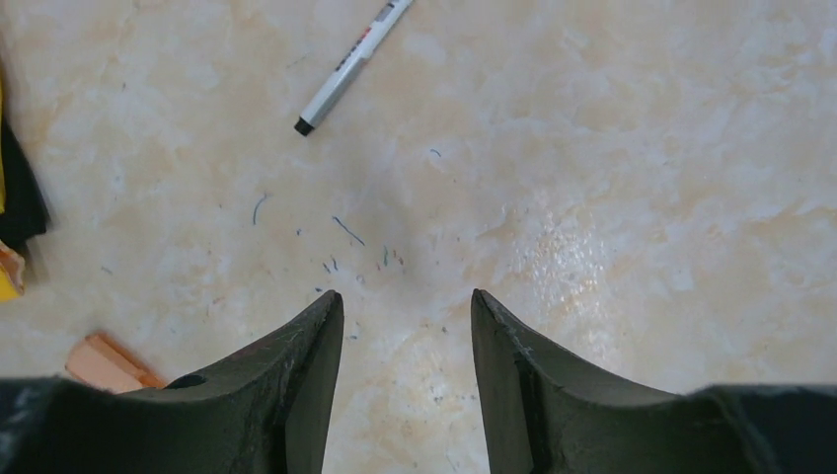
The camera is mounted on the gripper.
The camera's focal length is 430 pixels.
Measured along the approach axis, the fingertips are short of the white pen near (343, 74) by 14.0 cm.
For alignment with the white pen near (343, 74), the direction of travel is left.
